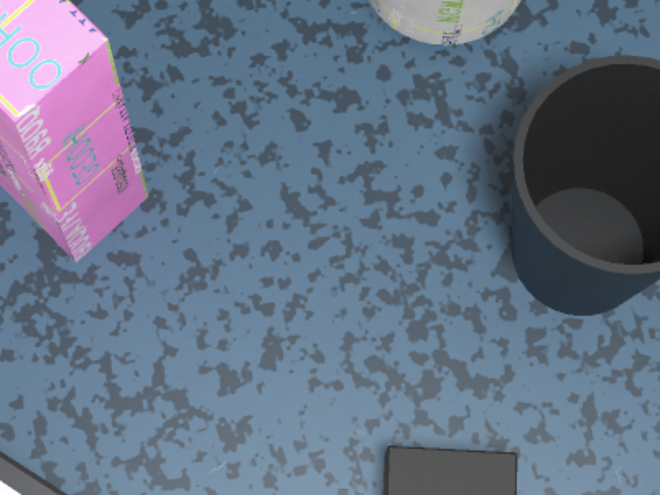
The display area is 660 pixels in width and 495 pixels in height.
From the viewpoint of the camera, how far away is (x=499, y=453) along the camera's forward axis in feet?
2.24

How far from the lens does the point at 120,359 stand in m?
0.71

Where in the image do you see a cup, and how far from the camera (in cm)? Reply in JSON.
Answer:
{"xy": [619, 181], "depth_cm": 71.7}

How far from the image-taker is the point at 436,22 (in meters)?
0.72

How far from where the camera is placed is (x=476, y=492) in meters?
0.68

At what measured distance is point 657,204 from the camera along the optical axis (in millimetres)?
704

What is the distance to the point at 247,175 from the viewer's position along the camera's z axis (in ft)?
2.41
